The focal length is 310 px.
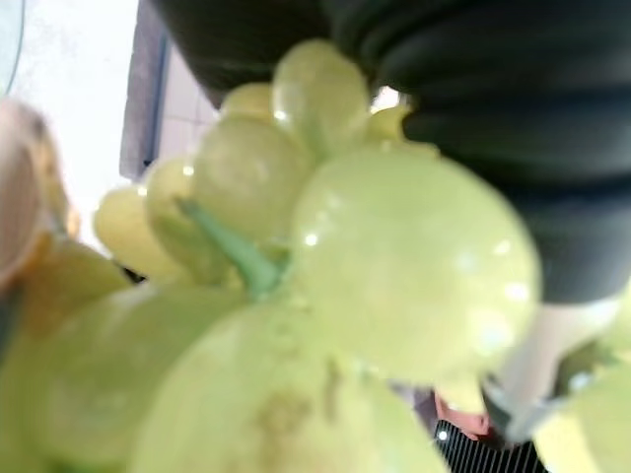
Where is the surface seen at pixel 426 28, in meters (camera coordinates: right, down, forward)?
(0.015, -0.034, 0.046)

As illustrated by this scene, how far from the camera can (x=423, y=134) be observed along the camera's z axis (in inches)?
2.27

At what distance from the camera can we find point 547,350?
6.6cm

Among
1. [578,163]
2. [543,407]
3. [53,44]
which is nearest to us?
[578,163]

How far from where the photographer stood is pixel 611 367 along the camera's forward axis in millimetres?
72

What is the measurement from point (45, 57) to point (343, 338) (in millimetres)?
1261

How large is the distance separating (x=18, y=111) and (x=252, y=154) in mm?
70

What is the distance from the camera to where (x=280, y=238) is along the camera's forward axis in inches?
2.83

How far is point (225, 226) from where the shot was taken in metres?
0.071

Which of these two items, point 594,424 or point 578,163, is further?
point 594,424

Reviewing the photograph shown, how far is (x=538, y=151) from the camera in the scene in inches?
1.93

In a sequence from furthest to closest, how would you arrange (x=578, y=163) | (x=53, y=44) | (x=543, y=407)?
(x=53, y=44), (x=543, y=407), (x=578, y=163)

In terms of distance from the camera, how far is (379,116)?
0.069 metres

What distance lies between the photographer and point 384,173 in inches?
2.26

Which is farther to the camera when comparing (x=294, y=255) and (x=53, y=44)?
(x=53, y=44)

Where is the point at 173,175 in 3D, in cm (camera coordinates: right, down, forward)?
(-3.2, -1.7, 6.4)

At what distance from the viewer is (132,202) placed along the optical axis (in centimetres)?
7.1

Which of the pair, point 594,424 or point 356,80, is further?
point 594,424

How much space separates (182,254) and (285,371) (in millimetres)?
43

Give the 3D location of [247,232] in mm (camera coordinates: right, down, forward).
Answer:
(-18, -6, 71)

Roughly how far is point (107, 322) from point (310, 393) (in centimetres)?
3.3

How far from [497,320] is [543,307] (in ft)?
0.043

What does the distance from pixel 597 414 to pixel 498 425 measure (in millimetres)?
26
